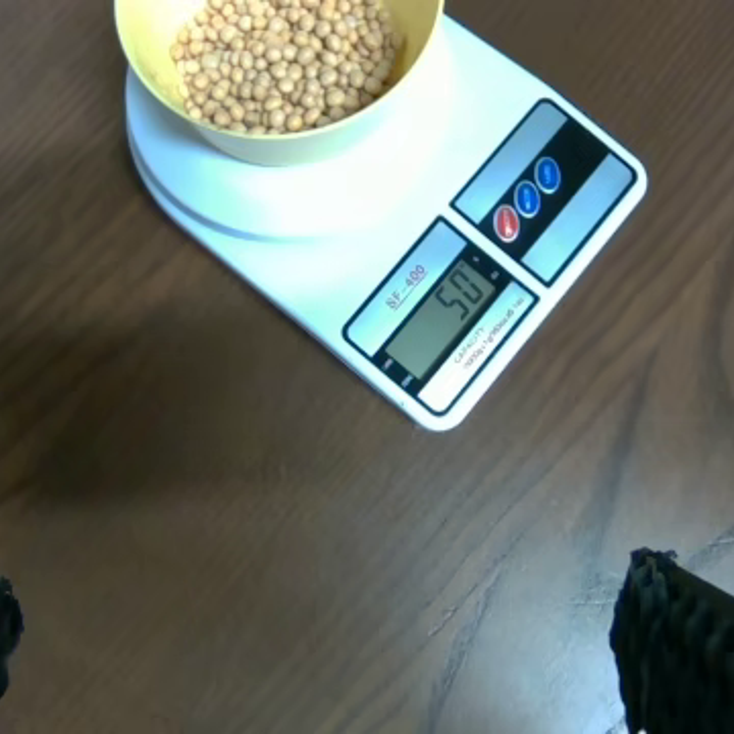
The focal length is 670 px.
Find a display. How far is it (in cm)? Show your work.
Position in the image: (457, 302)
Endpoints: (402, 364), (481, 273)
Size in pixels = √((481 − 402)² + (364 − 273)²) = 121 px
Real size ≈ 5.1 cm
Distance = focal length × real size / size in pixels = 670 × 5.1 / 121 = 28.2 cm
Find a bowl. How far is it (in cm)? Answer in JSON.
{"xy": [347, 131], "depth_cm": 23.4}
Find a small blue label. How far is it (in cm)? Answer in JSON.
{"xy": [547, 166], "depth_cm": 28.5}
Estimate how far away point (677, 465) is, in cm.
27.6
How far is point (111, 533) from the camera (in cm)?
28.3
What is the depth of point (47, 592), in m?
0.28
